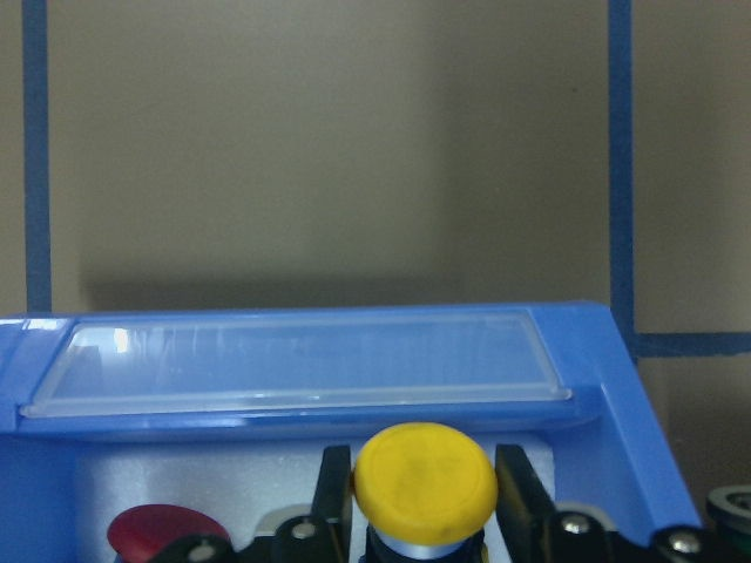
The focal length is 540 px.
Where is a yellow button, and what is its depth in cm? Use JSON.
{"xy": [426, 486], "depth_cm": 13.8}
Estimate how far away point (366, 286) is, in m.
0.23
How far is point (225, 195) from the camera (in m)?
0.22
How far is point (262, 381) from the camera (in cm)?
16.2
